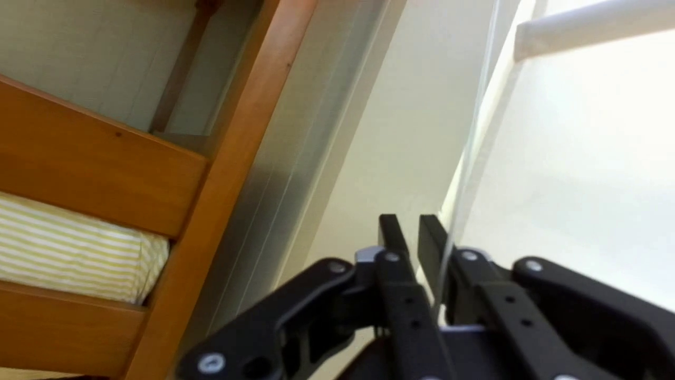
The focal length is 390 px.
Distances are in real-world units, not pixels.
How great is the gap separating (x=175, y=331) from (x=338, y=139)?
28.1 centimetres

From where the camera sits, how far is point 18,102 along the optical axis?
34.2 cm

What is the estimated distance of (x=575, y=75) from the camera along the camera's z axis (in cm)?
23.8

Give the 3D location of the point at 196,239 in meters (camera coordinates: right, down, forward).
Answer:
(-0.154, 0.051, 0.417)

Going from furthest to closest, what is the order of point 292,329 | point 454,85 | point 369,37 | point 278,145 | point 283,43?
point 278,145
point 369,37
point 283,43
point 454,85
point 292,329

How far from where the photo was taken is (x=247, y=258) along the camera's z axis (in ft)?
1.870

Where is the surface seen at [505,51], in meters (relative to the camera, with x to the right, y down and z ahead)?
(0.119, -0.101, 0.278)

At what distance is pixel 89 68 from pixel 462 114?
146.7 centimetres

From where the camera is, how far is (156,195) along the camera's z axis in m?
0.404

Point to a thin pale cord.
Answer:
(480, 95)

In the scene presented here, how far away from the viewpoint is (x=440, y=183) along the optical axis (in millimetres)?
291

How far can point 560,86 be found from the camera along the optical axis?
0.244 m

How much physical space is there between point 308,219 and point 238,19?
1.367 metres

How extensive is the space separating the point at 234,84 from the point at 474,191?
319 millimetres

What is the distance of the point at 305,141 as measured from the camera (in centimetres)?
55.0

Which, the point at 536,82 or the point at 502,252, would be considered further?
the point at 536,82

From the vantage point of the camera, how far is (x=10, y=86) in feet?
1.110

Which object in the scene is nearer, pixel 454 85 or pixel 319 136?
pixel 454 85
